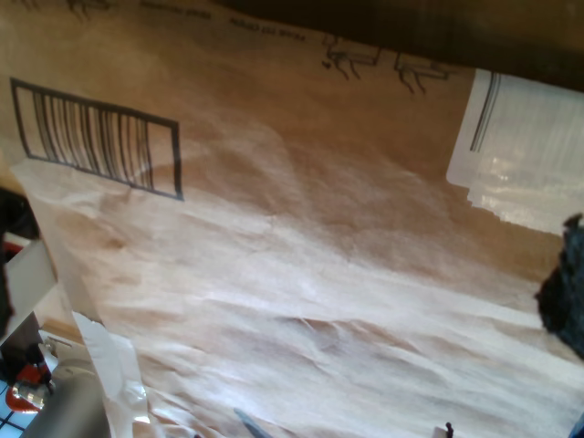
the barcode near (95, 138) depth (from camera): 22 cm
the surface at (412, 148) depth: 18 cm
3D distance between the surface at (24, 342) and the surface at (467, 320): 55 cm
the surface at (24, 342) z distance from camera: 64 cm
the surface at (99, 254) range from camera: 31 cm
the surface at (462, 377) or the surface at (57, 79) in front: the surface at (57, 79)
